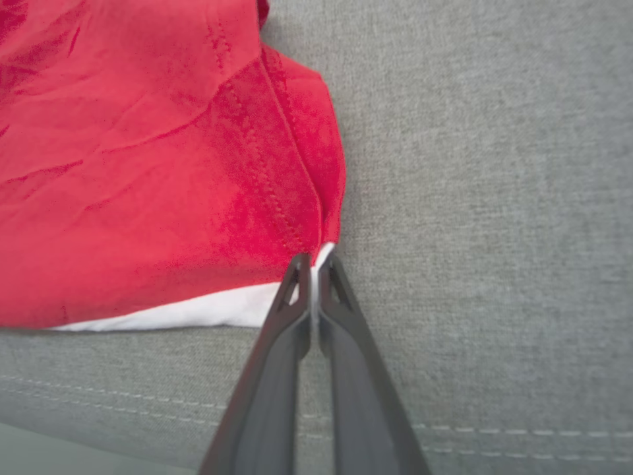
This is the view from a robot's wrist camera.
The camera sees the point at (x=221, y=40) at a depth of 97 millimetres.
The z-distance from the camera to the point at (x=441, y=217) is 90 millimetres.
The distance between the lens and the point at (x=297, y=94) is 96 millimetres.
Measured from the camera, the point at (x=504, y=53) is 96 millimetres away.
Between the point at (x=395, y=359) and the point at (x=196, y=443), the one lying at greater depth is the point at (x=196, y=443).
